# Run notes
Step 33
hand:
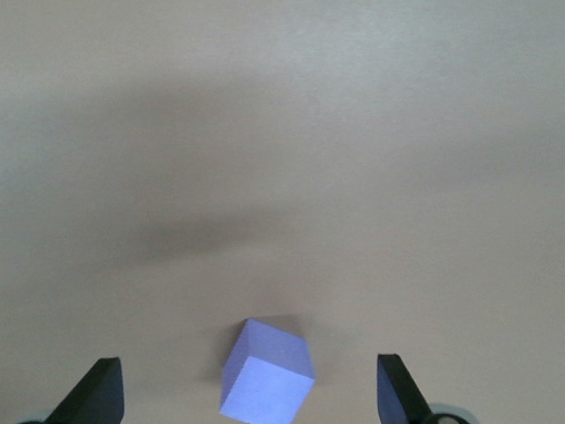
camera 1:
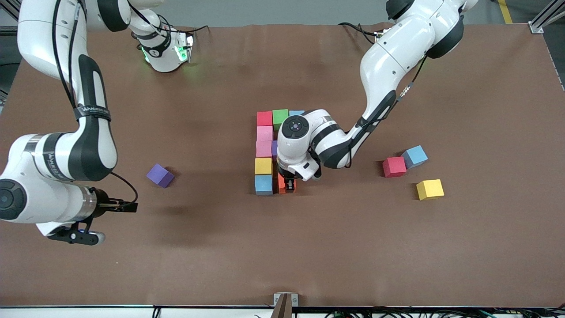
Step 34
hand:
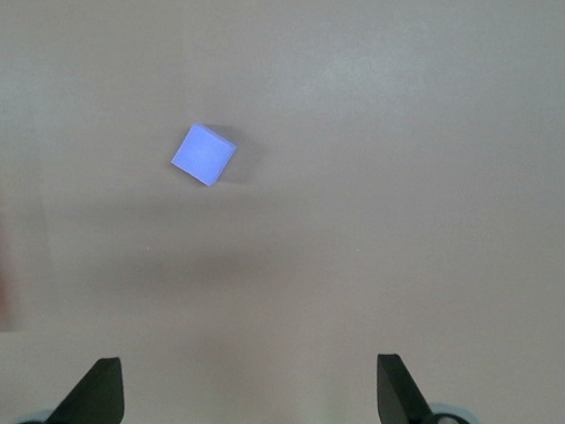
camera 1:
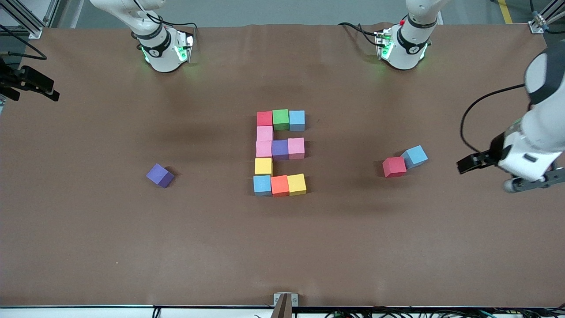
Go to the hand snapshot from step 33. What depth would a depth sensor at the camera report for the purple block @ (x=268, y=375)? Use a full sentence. From where the picture was taken, the purple block @ (x=268, y=375) is about 0.349 m away.
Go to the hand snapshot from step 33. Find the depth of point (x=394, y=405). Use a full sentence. Seen from the camera, point (x=394, y=405) lies at a depth of 0.128 m.
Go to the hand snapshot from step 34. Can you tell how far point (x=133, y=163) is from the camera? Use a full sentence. Point (x=133, y=163) has a depth from the camera of 0.619 m.
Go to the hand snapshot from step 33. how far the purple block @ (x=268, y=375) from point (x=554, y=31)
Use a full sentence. From the purple block @ (x=268, y=375) to point (x=554, y=31) it is 0.358 m.
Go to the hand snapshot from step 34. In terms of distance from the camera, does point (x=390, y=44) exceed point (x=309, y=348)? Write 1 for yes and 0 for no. 0
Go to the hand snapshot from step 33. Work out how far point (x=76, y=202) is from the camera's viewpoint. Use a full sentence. Looking through the camera, point (x=76, y=202) is about 0.357 m away.
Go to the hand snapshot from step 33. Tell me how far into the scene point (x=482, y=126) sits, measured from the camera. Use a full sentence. The depth at point (x=482, y=126) is 0.360 m.
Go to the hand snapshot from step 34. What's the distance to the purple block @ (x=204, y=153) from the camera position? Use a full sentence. Seen from the camera, the purple block @ (x=204, y=153) lies at a depth of 0.556 m.
